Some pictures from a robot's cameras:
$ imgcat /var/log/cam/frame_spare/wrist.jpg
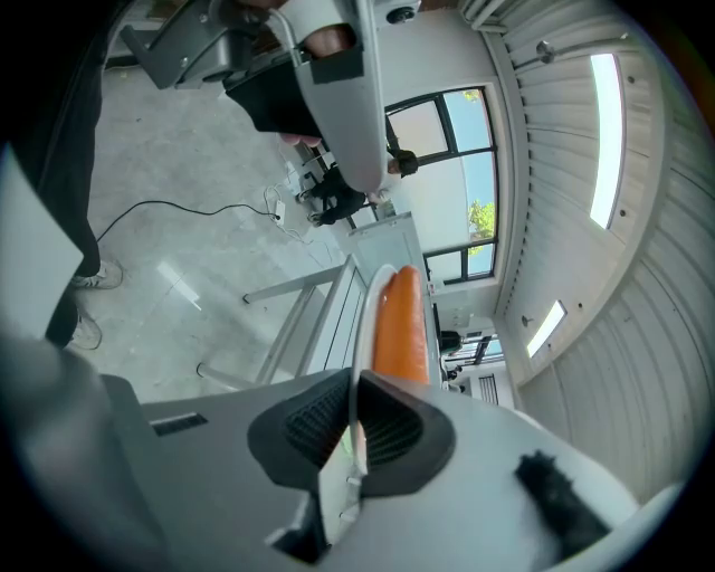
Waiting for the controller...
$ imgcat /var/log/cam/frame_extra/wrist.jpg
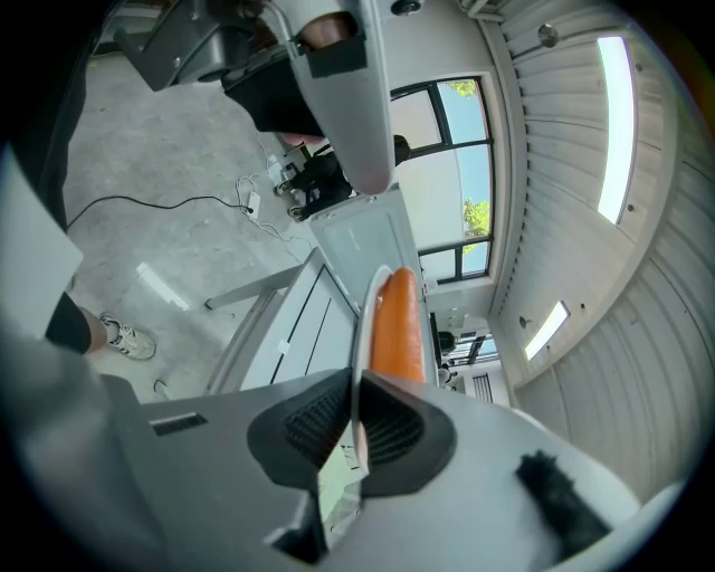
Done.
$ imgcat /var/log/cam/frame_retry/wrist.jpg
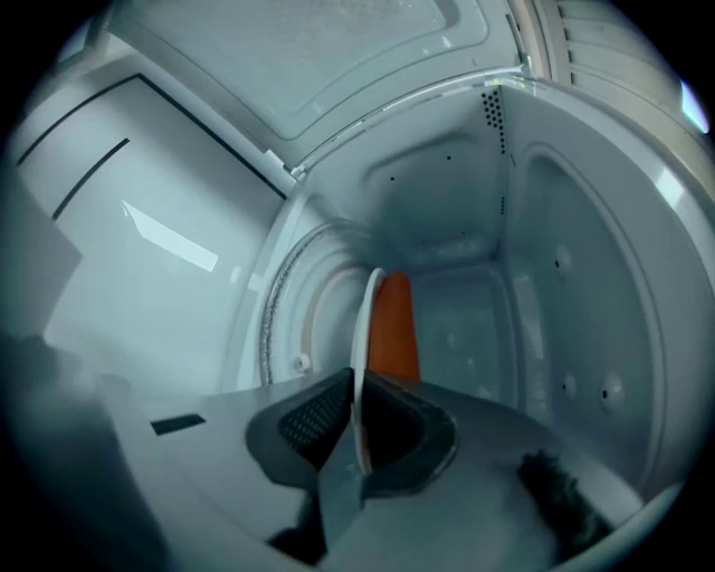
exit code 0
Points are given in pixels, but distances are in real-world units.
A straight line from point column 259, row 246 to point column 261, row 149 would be 0.1 metres long.
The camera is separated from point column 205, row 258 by 0.1 metres.
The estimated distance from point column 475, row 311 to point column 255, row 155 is 0.4 metres.
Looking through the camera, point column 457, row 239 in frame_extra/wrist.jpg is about 2.8 metres away.
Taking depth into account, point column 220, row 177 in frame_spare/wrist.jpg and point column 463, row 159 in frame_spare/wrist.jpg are 3.0 metres apart.
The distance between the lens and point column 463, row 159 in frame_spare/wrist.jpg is 2.0 metres.
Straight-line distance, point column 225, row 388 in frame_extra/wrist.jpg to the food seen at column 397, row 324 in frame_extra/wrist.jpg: 0.4 metres.
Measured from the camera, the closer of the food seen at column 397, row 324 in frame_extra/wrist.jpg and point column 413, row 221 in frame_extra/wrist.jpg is the food seen at column 397, row 324 in frame_extra/wrist.jpg.
